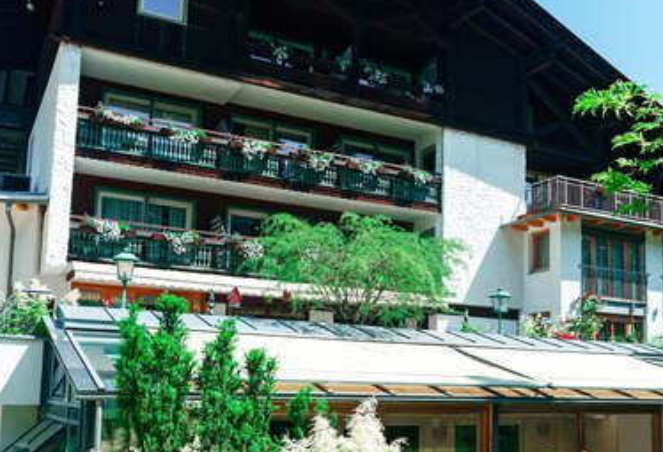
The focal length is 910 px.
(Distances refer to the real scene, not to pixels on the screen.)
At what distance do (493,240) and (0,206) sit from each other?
14963mm

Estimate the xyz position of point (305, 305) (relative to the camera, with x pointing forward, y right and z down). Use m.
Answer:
(24.54, -0.67, 2.13)

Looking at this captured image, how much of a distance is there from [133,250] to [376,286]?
257 inches

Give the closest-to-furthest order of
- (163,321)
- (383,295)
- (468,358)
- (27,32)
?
(163,321) < (468,358) < (383,295) < (27,32)

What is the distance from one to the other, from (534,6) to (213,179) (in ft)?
41.6

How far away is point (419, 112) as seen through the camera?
94.4 ft

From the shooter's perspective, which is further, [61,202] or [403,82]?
[403,82]

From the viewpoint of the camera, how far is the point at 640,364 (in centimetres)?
1929

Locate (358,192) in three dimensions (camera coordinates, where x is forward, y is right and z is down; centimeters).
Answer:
(2738, 83, -101)

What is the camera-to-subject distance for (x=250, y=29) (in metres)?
28.6

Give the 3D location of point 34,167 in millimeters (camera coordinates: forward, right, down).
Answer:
(27301, -8611, -1712)

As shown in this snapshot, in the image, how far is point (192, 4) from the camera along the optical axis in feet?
84.3

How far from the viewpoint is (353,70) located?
27.8m

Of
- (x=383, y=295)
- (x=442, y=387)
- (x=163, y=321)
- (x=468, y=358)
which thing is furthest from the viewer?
(x=383, y=295)

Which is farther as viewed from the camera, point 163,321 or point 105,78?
point 105,78

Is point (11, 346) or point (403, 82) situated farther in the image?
point (403, 82)

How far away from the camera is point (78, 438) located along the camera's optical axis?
41.2ft

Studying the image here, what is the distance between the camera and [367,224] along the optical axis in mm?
23983

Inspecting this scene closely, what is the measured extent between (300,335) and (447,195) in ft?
42.9

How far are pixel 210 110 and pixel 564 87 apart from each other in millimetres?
13221

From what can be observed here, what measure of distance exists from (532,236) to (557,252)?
1.59 metres

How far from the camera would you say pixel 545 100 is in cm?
3219

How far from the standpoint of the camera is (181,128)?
25007 mm
